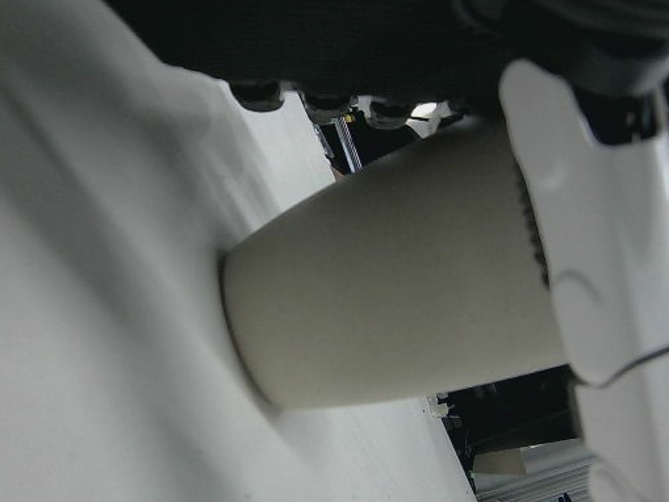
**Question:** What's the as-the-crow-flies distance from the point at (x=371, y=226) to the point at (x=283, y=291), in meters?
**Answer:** about 0.029 meters

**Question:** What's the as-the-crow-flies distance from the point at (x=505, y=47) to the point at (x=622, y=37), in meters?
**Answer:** about 0.026 meters

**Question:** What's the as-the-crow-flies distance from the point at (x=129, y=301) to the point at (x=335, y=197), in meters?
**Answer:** about 0.064 meters

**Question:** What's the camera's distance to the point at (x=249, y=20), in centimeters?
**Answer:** about 9.0 centimeters

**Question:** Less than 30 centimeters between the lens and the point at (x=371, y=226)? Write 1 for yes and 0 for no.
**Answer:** 1

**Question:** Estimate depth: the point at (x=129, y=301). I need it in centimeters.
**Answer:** about 11.9 centimeters

